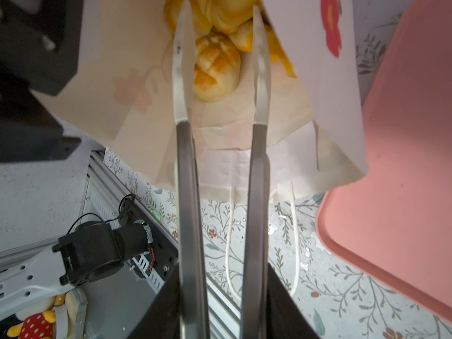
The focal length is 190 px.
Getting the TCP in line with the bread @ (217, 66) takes 0.5 cm left and 8.4 cm up.
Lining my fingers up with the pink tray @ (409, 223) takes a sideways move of 18.9 cm right.
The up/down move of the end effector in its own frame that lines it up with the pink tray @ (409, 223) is 4.7 cm down.
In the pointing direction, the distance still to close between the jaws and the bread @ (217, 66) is 18.5 cm.
